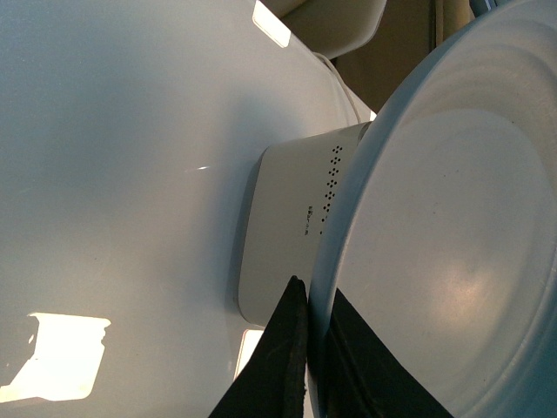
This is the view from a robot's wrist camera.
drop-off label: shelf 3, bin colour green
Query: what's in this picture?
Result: A wrist-camera view of a pale round dish by black gripper fingers, with a white perforated box on a light surface and patches of bright light.
Query: How far does the camera sit from the spot at pixel column 97, row 212 (millimeters)? Number only.
Result: 343
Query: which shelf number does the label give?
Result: Shelf 3
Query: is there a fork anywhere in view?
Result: No, there's no fork in view.
Query: Depth of the spot at pixel column 242, row 64 from the viewer (millimeters)? Number only.
Result: 491
Query: the spot at pixel column 470, row 370 vs the spot at pixel column 437, row 175, which is further away
Result: spot at pixel column 470, row 370
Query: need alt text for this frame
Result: A pale round dish at black gripper fingers, with a white box with small holes behind it on a light surface.
